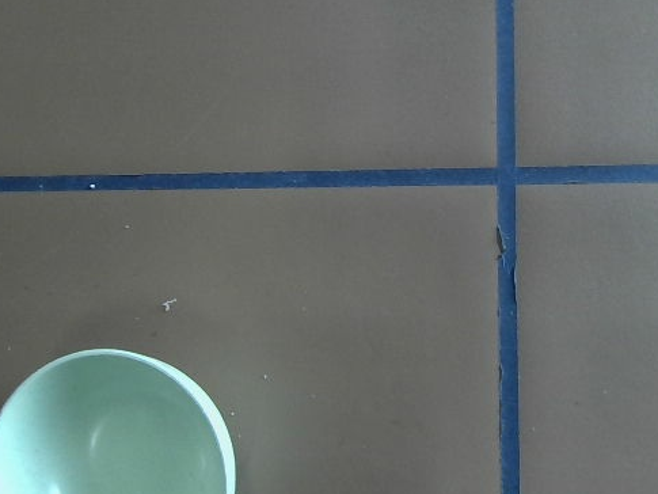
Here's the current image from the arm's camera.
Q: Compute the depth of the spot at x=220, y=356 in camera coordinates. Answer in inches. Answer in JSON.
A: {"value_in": 14.8}
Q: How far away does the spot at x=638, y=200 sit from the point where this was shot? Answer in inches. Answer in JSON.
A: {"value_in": 13.3}
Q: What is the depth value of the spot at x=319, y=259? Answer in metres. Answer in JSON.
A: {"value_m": 0.367}
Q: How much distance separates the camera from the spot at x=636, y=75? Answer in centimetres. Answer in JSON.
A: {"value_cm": 34.1}
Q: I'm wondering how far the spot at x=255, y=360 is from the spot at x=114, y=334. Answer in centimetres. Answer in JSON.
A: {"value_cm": 9.0}
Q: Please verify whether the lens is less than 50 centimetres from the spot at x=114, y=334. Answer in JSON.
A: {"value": true}
